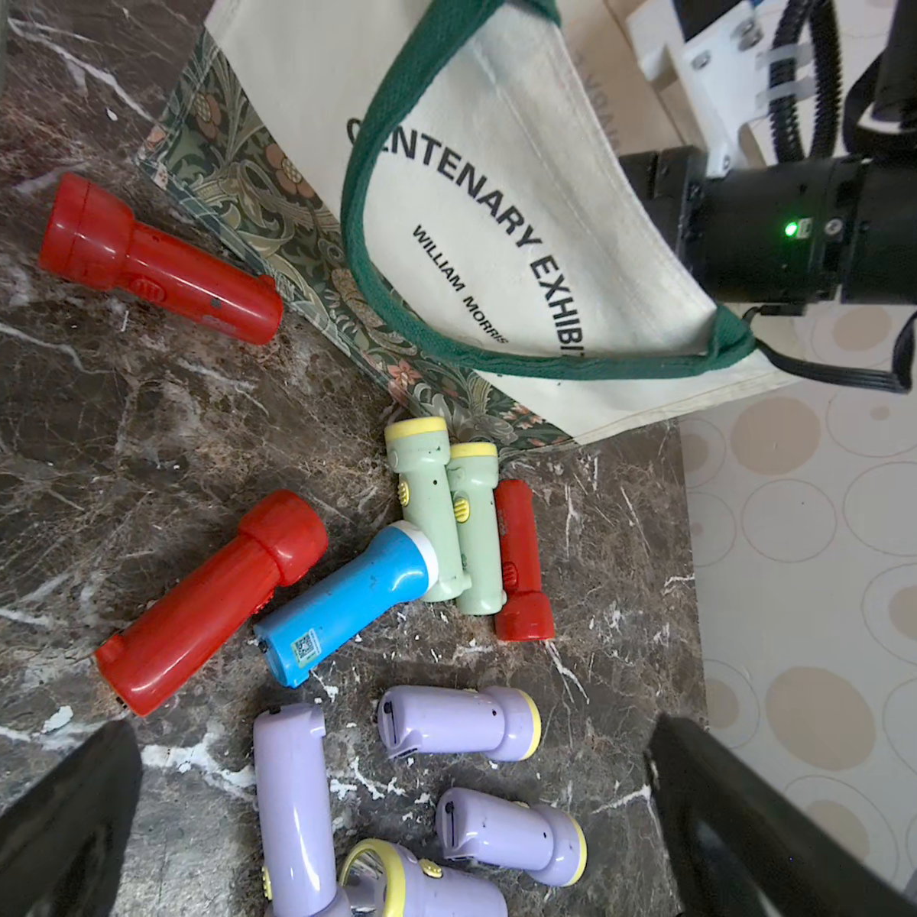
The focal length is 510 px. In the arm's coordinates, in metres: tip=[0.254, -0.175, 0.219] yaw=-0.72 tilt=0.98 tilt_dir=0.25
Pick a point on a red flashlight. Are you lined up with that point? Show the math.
Red flashlight: pixel (147, 660)
Spot straight below the gripper: (135, 675)
Offset right in the image ≈ 0.005 m
Offset up in the image ≈ 0.005 m
Image right, in the arm's axes = (cos(yaw), sin(yaw)) = (cos(-0.72), sin(-0.72)) = (0.752, -0.659)
Image up, in the arm's axes = (-sin(yaw), cos(yaw)) = (0.659, 0.752)
Move = offset right × image right + offset up × image up = 0.005 × (0.752, -0.659) + 0.005 × (0.659, 0.752) = (0.007, 0.000) m
Target = tip + move = (0.254, -0.175) + (0.007, 0.000) = (0.261, -0.175) m
Distance to move = √(0.007² + 0.000²) = 0.007 m
Lined up (within 0.02 m)? 0.007 < 0.02, so yes
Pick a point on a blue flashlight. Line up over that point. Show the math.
Blue flashlight: pixel (392, 575)
Spot straight below the gripper: (135, 675)
Offset right in the image ≈ 0.140 m
Offset up in the image ≈ 0.045 m
Image right, in the arm's axes = (cos(yaw), sin(yaw)) = (cos(-0.72), sin(-0.72)) = (0.752, -0.659)
Image up, in the arm's axes = (-sin(yaw), cos(yaw)) = (0.659, 0.752)
Move = offset right × image right + offset up × image up = 0.140 × (0.752, -0.659) + 0.045 × (0.659, 0.752) = (0.135, -0.058) m
Target = tip + move = (0.254, -0.175) + (0.135, -0.058) = (0.389, -0.233) m
Distance to move = √(0.135² + (-0.058)²) = 0.147 m
Lined up before moving (within 0.02 m)? 0.147 ≥ 0.02, so no
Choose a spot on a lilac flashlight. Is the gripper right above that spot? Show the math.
Lilac flashlight: pixel (432, 720)
Spot straight below the gripper: (135, 675)
Offset right in the image ≈ 0.177 m
Offset up in the image ≈ -0.036 m
Image right, in the arm's axes = (cos(yaw), sin(yaw)) = (cos(-0.72), sin(-0.72)) = (0.752, -0.659)
Image up, in the arm's axes = (-sin(yaw), cos(yaw)) = (0.659, 0.752)
Move = offset right × image right + offset up × image up = 0.177 × (0.752, -0.659) + (-0.036) × (0.659, 0.752) = (0.109, -0.144) m
Target = tip + move = (0.254, -0.175) + (0.109, -0.144) = (0.363, -0.319) m
Distance to move = √(0.109² + (-0.144)²) = 0.181 m
Lined up (within 0.02 m)? 0.181 ≥ 0.02, so no
